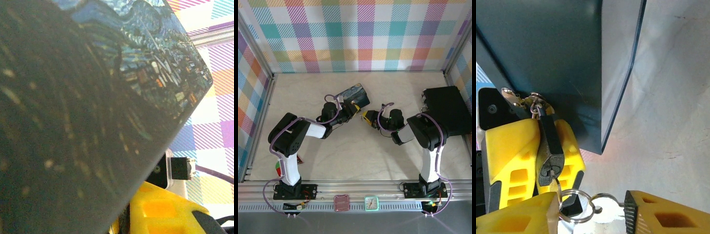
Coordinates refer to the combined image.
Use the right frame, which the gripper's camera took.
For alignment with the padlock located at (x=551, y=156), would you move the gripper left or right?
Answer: left
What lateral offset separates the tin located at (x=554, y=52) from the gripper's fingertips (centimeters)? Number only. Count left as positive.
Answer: +1.7
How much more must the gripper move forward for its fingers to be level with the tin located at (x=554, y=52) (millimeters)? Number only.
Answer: 27
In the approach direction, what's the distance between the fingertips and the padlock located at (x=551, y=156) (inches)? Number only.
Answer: 0.7
